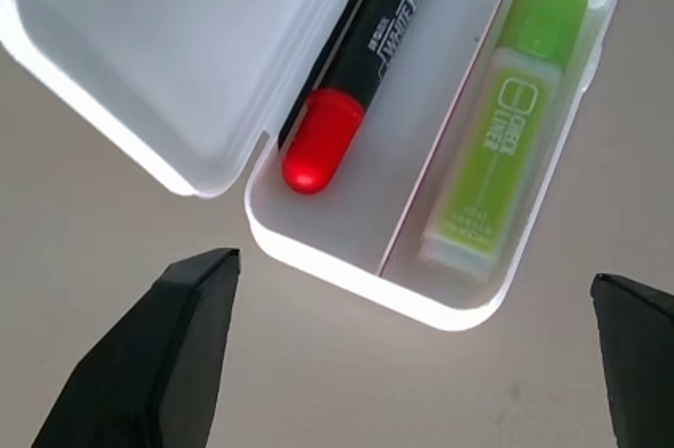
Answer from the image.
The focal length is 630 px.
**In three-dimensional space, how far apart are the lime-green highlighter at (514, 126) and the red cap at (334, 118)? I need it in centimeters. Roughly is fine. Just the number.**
6

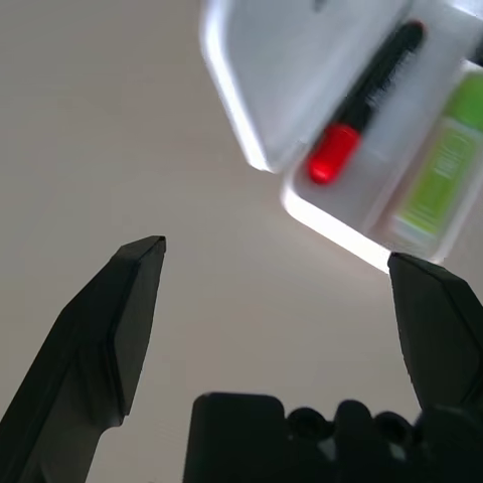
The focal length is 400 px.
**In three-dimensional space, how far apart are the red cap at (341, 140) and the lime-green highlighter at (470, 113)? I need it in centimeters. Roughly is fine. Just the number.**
8

